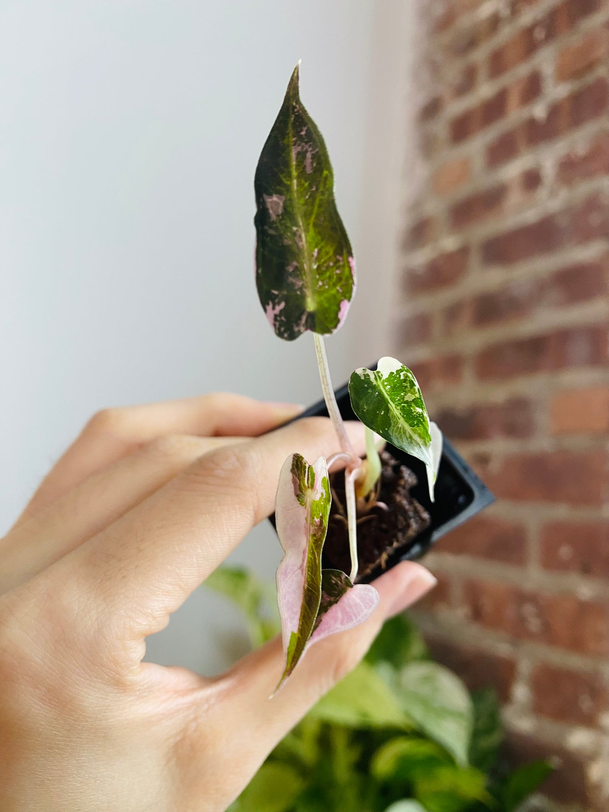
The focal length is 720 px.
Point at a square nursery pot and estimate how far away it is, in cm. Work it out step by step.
Position in the image: (447, 489)
Edges: (319, 401), (462, 523)
Size in the image = √((462 − 319)² + (523 − 401)²) = 188 px
Physical size ≈ 5.9 cm
Distance from the camera = focal length × physical size ÷ size in the image = 720 × 5.9 ÷ 188 = 22.6 cm
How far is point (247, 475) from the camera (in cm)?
20.2
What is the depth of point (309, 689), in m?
0.22
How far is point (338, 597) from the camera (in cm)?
15.4
